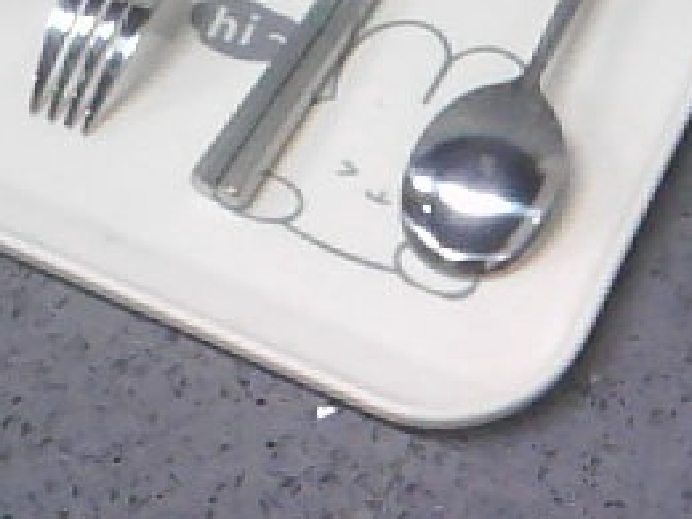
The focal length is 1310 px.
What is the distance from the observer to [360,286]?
0.299 metres

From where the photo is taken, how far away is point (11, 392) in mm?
292

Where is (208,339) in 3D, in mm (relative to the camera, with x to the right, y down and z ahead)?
(-30, 17, 288)

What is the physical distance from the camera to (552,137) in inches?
12.03

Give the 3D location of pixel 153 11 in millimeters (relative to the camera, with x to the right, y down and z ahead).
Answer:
(-46, -60, 329)

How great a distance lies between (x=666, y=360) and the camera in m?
0.286

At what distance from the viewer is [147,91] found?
0.331 meters

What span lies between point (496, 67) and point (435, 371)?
0.086 metres

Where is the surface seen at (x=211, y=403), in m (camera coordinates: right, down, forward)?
(-0.029, 0.031, 0.288)

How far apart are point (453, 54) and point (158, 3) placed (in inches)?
2.88

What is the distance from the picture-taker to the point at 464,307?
29.5 cm

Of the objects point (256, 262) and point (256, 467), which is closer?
point (256, 467)

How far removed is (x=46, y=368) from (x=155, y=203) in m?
0.047

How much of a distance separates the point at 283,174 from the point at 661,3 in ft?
0.354

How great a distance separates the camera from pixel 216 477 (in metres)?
0.279

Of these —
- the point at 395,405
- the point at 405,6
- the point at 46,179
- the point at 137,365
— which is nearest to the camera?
the point at 395,405

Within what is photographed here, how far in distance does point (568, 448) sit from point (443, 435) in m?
0.027

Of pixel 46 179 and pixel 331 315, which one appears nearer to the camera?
pixel 331 315

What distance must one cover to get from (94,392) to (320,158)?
7.8 cm

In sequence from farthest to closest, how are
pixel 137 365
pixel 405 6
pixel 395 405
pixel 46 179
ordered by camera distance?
pixel 405 6 → pixel 46 179 → pixel 137 365 → pixel 395 405

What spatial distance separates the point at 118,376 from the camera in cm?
29.3

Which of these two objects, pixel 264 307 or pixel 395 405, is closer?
pixel 395 405

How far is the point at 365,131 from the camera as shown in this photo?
0.322 metres
